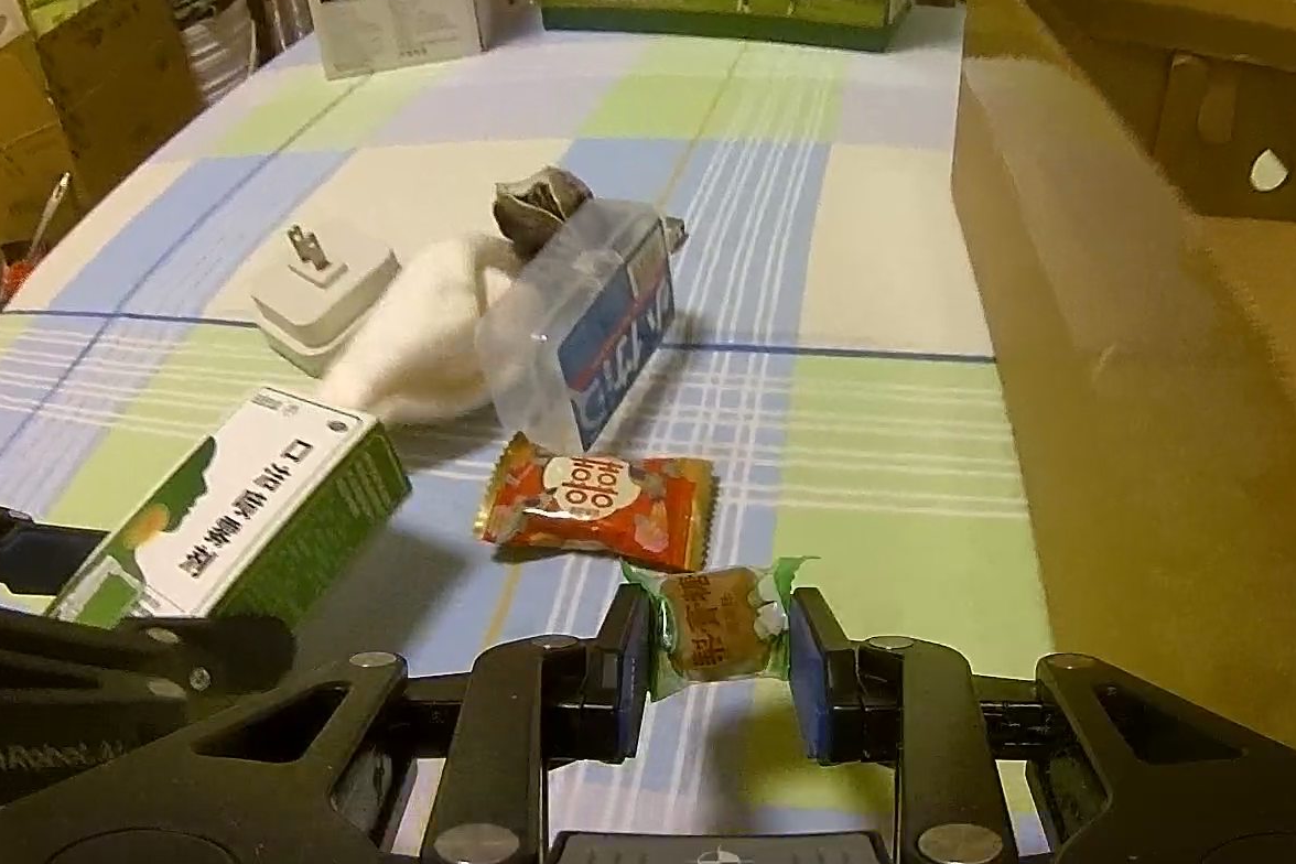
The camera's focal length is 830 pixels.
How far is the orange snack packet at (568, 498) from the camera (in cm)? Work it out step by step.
Physical size ≈ 6.9 cm
Opposite edges: (489, 487), (710, 520)
Size in pixels = √((710 - 489)² + (520 - 487)²) = 223 px
Depth = focal length × physical size / size in pixels = 830 × 6.9 / 223 = 25.7 cm
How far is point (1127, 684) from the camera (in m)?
0.08
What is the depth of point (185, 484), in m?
0.19
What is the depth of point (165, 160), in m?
0.49
